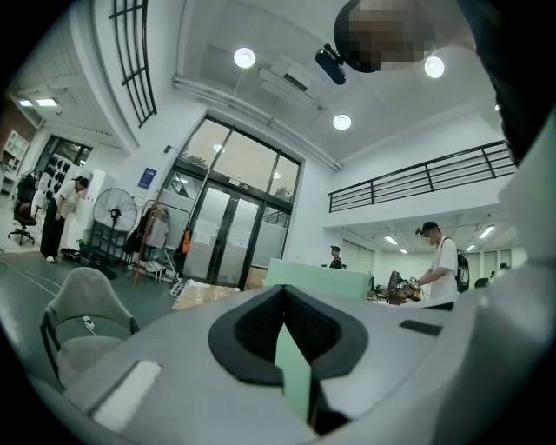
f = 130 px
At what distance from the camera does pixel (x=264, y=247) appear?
3.36 m
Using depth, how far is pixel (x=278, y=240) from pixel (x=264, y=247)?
0.45 m
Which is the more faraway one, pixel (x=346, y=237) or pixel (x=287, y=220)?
pixel (x=346, y=237)
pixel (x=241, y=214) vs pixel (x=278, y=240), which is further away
pixel (x=278, y=240)
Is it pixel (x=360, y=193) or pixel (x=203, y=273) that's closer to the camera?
pixel (x=203, y=273)
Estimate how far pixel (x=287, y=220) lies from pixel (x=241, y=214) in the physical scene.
1.35 m
